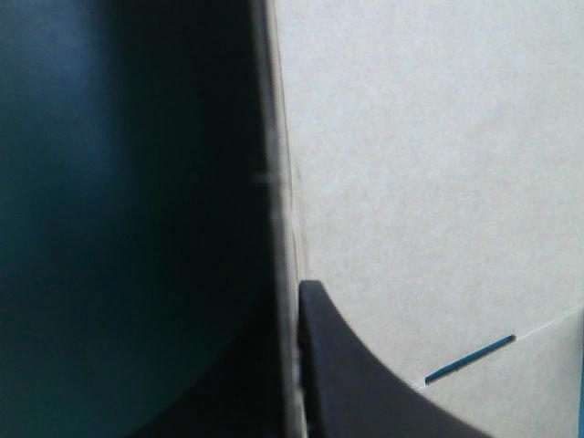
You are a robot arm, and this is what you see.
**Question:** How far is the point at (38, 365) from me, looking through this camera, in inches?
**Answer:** Around 5.4 inches.

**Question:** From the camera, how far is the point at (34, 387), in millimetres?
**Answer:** 137 millimetres.

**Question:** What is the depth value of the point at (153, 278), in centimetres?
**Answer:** Roughly 14.5 centimetres from the viewpoint.

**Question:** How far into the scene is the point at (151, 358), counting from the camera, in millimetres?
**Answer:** It's 151 millimetres away.

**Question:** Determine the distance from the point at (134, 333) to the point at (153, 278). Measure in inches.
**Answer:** Around 0.7 inches.

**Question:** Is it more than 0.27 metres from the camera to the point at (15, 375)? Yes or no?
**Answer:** no

